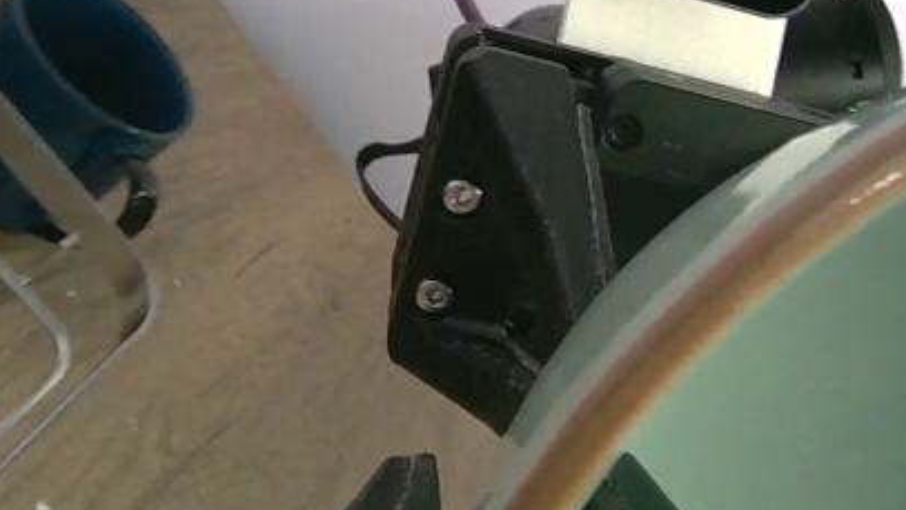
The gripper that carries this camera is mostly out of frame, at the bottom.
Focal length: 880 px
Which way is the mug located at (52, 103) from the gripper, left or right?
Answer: My answer: left.
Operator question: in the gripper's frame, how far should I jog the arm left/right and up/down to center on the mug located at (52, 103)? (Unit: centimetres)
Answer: Move 17.7 centimetres to the left and 4.1 centimetres down.
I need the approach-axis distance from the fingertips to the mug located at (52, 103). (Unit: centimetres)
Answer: Looks like 25.0 centimetres.
